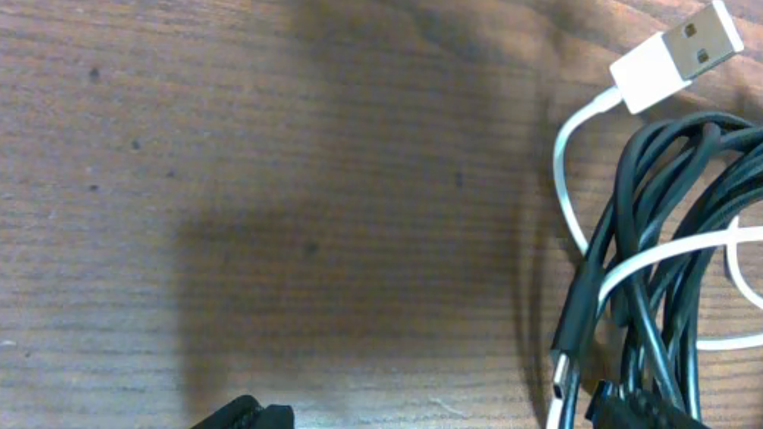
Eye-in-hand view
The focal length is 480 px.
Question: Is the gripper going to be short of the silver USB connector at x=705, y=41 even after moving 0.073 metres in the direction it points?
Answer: No

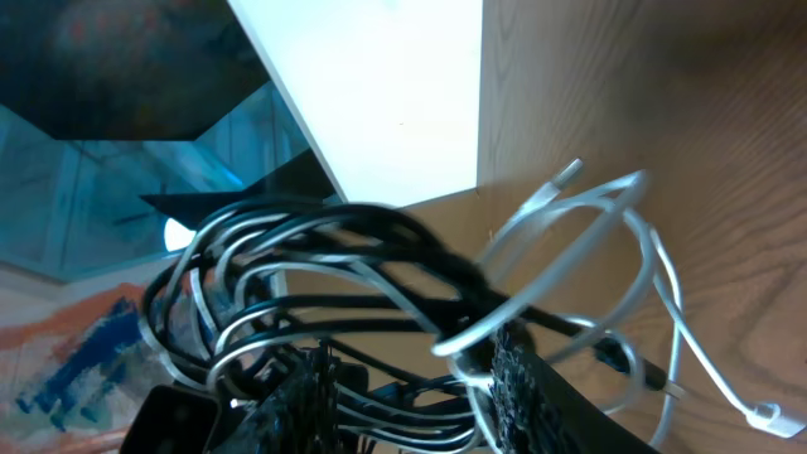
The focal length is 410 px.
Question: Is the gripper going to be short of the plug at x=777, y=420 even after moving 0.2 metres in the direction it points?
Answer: No

